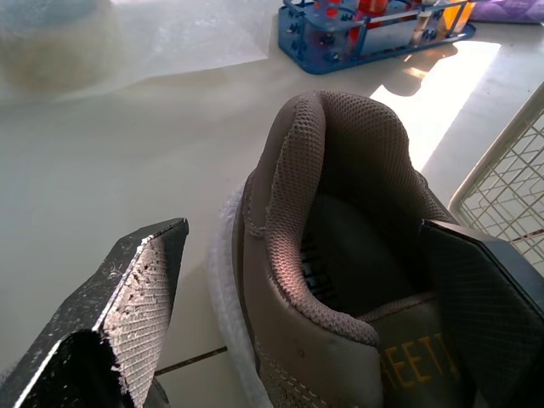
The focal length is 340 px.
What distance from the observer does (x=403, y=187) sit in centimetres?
10.6

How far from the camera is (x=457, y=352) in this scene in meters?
0.086

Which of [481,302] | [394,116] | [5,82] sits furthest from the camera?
[5,82]

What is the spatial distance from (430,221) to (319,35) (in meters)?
0.263

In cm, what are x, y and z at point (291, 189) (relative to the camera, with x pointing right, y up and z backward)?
(0.5, 0.3, -9.0)

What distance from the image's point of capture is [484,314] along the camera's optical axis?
0.232ft

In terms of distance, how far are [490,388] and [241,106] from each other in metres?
0.266

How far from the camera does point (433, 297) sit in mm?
94

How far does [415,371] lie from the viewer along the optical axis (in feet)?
0.276

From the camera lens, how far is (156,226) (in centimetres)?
8.6

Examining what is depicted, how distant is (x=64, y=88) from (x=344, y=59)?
0.257 metres

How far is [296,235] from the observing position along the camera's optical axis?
0.299ft

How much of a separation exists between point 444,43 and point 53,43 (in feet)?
1.298

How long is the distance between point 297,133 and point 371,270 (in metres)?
0.060

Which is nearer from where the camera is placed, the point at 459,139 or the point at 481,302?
the point at 481,302

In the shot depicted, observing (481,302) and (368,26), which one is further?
(368,26)

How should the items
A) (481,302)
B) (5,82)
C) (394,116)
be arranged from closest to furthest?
(481,302), (394,116), (5,82)

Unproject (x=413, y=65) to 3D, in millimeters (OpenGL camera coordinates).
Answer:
(145, 144, -349)

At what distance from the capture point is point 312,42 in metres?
0.312

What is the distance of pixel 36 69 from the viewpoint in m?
0.268

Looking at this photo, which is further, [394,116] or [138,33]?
[138,33]

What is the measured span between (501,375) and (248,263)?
0.063 metres

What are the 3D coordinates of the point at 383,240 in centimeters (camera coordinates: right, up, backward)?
(4.0, -1.4, -12.1)
